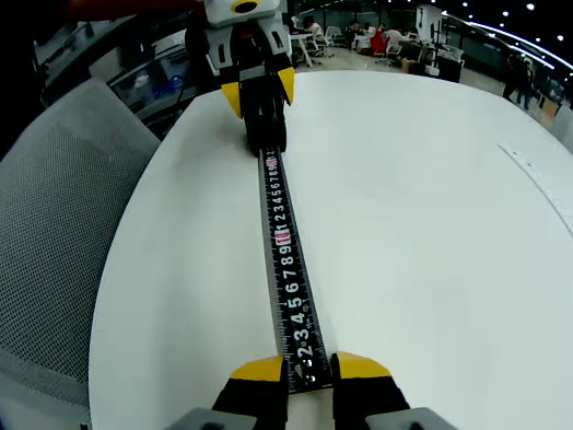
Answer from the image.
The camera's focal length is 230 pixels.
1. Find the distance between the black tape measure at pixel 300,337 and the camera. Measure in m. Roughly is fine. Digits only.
0.12
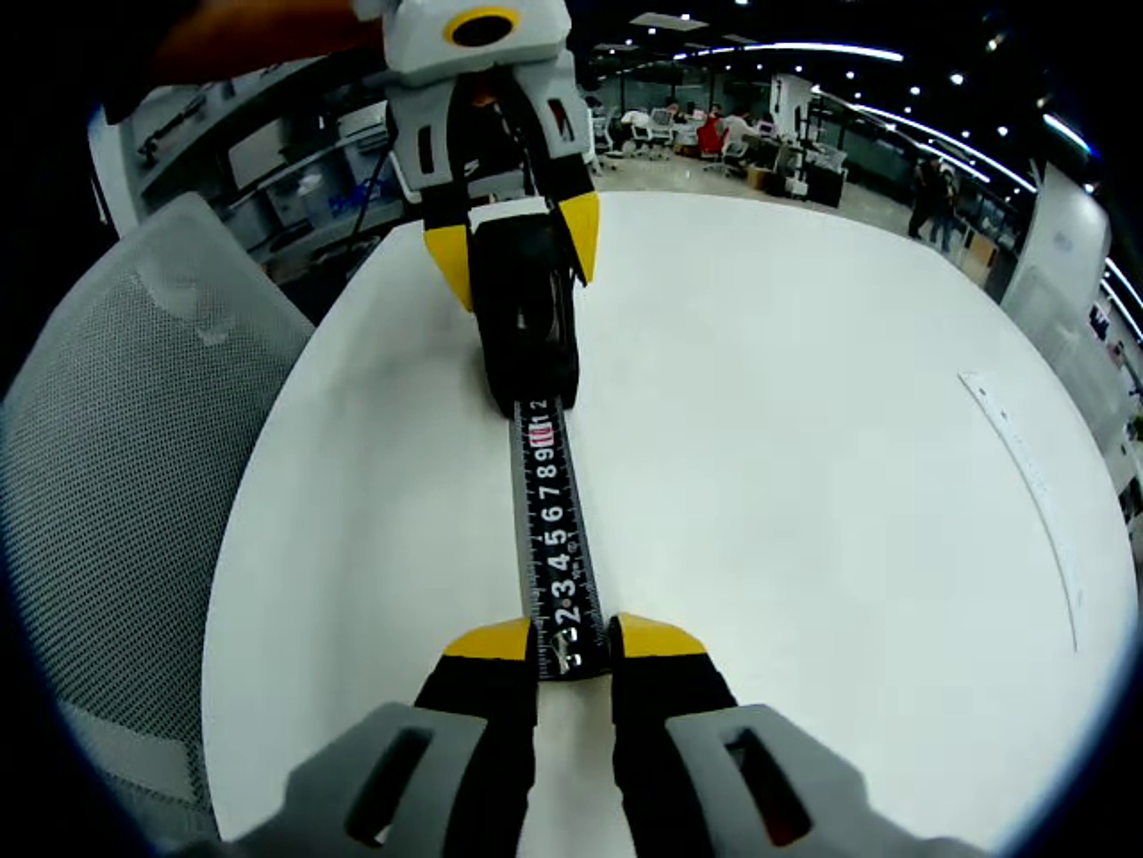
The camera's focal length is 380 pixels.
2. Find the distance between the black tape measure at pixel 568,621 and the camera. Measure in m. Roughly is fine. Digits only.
0.12
